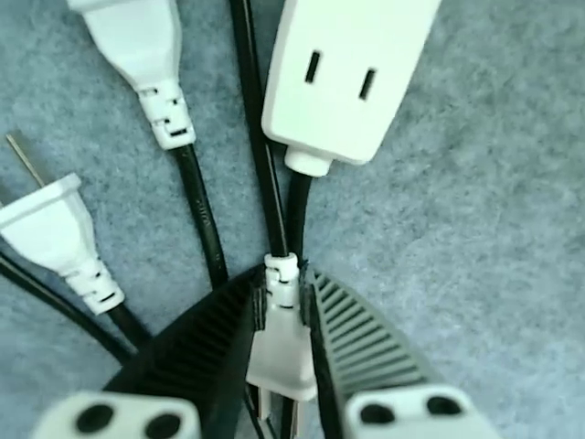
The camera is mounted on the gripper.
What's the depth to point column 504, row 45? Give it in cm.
10.4 cm
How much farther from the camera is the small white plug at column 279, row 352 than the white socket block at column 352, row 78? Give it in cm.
3.5 cm
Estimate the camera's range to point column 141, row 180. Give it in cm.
11.2 cm
